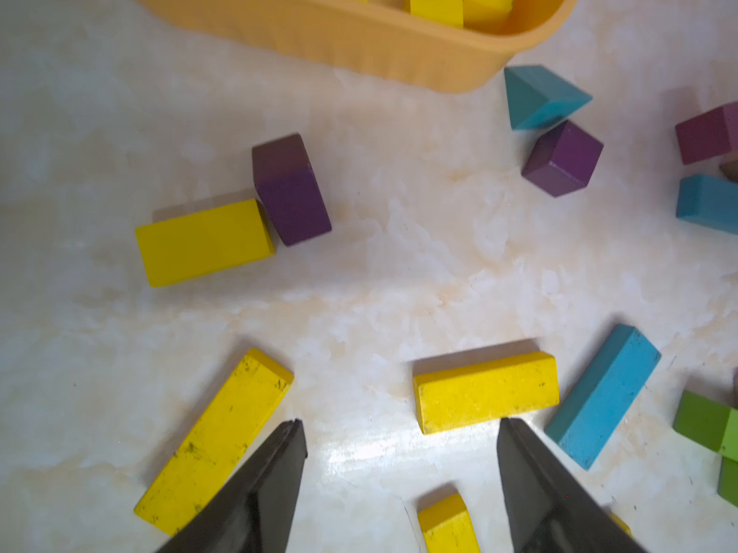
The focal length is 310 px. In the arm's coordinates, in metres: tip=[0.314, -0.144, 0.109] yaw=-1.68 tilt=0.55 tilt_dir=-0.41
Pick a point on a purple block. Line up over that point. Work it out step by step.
Purple block: at (285, 180)
Going straight down, the gripper lands at: (370, 358)
Gap right in the picture ≈ -0.046 m
Gap up in the picture ≈ 0.092 m
Picture right, in the arm's axes = (cos(yaw), sin(yaw)) = (cos(-1.68), sin(-1.68)) = (-0.109, -0.994)
Picture up, in the arm's axes = (-sin(yaw), cos(yaw)) = (0.994, -0.109)
Move = gap right * picture right + gap up * picture up = -0.046 * (-0.109, -0.994) + 0.092 * (0.994, -0.109) = (0.096, 0.036) m
Goal = tip + move = (0.314, -0.144) + (0.096, 0.036) = (0.410, -0.108) m
Distance to move = sqrt(0.096^2 + 0.036^2) = 0.103 m
Lined up to begin with (within 0.02 m)? 0.103 >= 0.02, so no
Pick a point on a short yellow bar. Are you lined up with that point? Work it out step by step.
Short yellow bar: at (198, 244)
Going straight down, the gripper lands at: (370, 358)
Gap right in the picture ≈ -0.091 m
Gap up in the picture ≈ 0.063 m
Picture right, in the arm's axes = (cos(yaw), sin(yaw)) = (cos(-1.68), sin(-1.68)) = (-0.109, -0.994)
Picture up, in the arm's axes = (-sin(yaw), cos(yaw)) = (0.994, -0.109)
Move = gap right * picture right + gap up * picture up = -0.091 * (-0.109, -0.994) + 0.063 * (0.994, -0.109) = (0.073, 0.084) m
Goal = tip + move = (0.314, -0.144) + (0.073, 0.084) = (0.387, -0.060) m
Distance to move = sqrt(0.073^2 + 0.084^2) = 0.111 m
Lined up (within 0.02 m)? 0.111 >= 0.02, so no
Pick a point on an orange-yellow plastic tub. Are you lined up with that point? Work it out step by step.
Orange-yellow plastic tub: at (356, 35)
Going straight down, the gripper lands at: (370, 358)
Gap right in the picture ≈ -0.012 m
Gap up in the picture ≈ 0.157 m
Picture right, in the arm's axes = (cos(yaw), sin(yaw)) = (cos(-1.68), sin(-1.68)) = (-0.109, -0.994)
Picture up, in the arm's axes = (-sin(yaw), cos(yaw)) = (0.994, -0.109)
Move = gap right * picture right + gap up * picture up = -0.012 * (-0.109, -0.994) + 0.157 * (0.994, -0.109) = (0.157, -0.005) m
Goal = tip + move = (0.314, -0.144) + (0.157, -0.005) = (0.471, -0.149) m
Distance to move = sqrt(0.157^2 + (-0.005)^2) = 0.157 m
Lined up (within 0.02 m)? 0.157 >= 0.02, so no
